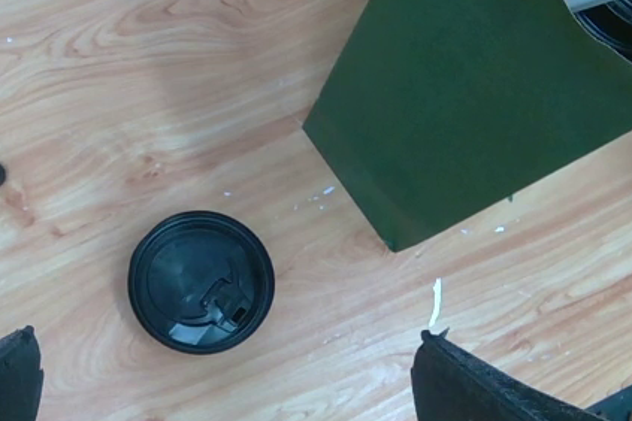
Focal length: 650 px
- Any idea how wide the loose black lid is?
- 92 millimetres
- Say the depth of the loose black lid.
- 416 millimetres
